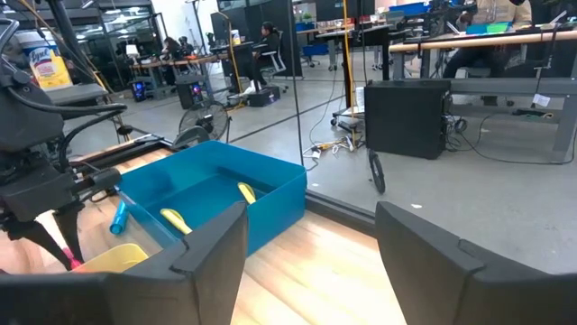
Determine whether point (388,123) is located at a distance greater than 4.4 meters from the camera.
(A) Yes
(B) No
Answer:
(B)
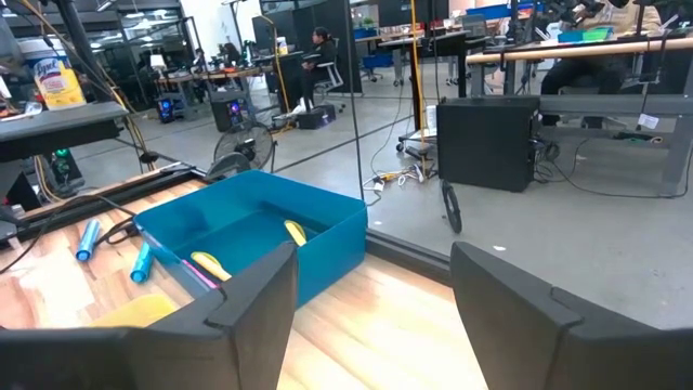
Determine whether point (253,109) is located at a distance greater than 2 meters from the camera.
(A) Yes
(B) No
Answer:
(A)
